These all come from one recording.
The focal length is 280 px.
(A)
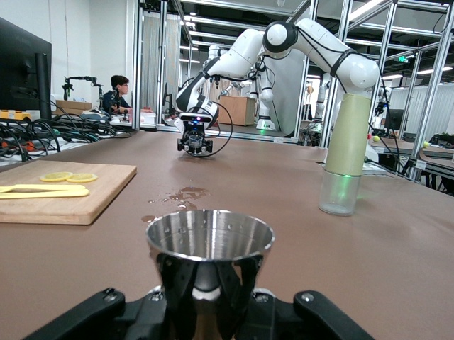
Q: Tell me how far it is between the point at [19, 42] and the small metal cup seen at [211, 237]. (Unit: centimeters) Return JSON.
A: {"result_cm": 134.1}
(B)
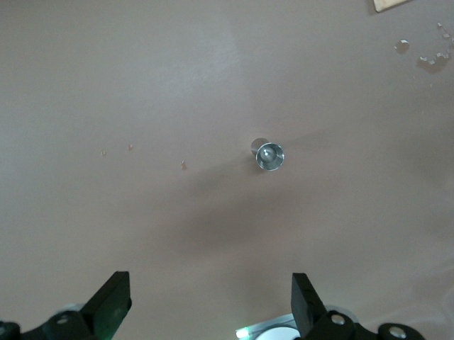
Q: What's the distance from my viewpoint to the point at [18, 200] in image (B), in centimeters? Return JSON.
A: {"result_cm": 56.8}
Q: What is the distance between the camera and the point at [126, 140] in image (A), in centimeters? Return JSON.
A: {"result_cm": 126.8}
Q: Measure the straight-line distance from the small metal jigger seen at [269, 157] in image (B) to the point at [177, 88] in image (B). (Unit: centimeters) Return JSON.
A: {"result_cm": 23.4}
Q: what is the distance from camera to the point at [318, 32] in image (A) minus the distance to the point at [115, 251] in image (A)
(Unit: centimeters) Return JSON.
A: {"result_cm": 47.7}
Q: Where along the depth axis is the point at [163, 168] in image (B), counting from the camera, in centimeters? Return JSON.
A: {"result_cm": 57.3}
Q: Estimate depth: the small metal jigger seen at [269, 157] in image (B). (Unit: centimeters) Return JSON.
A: {"result_cm": 58.2}
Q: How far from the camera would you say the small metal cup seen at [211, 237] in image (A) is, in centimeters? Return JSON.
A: {"result_cm": 13.2}
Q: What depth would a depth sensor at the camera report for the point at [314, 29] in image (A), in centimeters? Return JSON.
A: {"result_cm": 82.1}
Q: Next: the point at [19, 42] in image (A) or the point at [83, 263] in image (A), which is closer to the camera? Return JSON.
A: {"result": "point at [83, 263] in image (A)"}
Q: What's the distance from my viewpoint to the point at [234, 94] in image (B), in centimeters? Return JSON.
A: {"result_cm": 55.0}
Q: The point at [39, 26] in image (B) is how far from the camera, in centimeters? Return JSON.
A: {"result_cm": 49.8}
